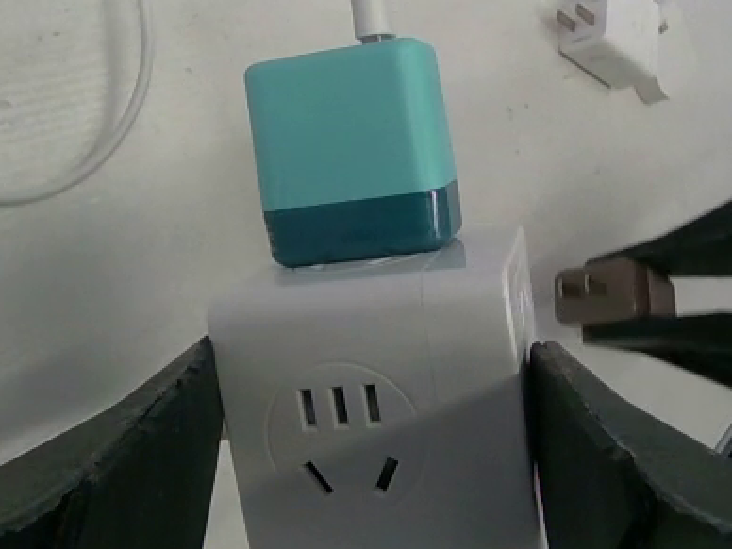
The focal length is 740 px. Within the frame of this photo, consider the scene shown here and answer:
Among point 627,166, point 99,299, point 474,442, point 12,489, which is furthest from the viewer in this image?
point 627,166

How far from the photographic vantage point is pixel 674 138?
0.49 m

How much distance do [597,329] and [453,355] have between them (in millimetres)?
206

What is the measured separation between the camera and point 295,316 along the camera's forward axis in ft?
0.45

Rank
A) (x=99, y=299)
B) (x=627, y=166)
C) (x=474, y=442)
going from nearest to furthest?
1. (x=474, y=442)
2. (x=99, y=299)
3. (x=627, y=166)

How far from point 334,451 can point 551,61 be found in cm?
32.3

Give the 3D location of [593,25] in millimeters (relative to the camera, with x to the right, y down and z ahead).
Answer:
(126, -138, 390)

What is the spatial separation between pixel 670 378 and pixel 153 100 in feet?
1.18

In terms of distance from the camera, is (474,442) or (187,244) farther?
(187,244)

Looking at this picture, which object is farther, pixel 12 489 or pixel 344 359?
pixel 344 359

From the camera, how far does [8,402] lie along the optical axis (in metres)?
0.22

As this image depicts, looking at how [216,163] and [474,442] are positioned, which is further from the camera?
[216,163]

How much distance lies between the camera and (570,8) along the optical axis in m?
0.40

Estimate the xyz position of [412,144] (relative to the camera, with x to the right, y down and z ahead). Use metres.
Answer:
(0.010, -0.027, 0.149)

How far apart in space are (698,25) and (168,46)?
16.78 inches

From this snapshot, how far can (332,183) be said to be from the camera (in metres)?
0.15

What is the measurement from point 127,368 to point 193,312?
29mm

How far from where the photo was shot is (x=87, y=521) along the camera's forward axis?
0.09 metres

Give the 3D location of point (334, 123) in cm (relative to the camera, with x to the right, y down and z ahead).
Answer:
(-0.6, -3.1, 15.2)

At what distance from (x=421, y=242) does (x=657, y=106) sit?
0.39 m

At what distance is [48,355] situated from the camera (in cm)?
23.0

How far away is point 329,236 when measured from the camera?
15.5 centimetres

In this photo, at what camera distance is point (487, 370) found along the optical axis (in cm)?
13.0
